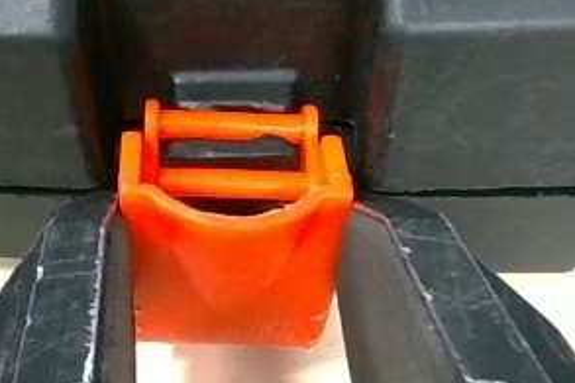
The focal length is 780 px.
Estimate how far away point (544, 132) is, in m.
0.093
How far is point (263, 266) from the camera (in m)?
0.098
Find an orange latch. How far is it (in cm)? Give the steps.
Location: (216, 277)
Opposite edges: (125, 219), (344, 228)
Size in the image = √((344 - 125)² + (228 - 219)²) = 219 px
Real size ≈ 2.7 cm
Depth = focal length × real size / size in the image = 780 × 2.7 / 219 = 9.6 cm
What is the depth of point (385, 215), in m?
0.090
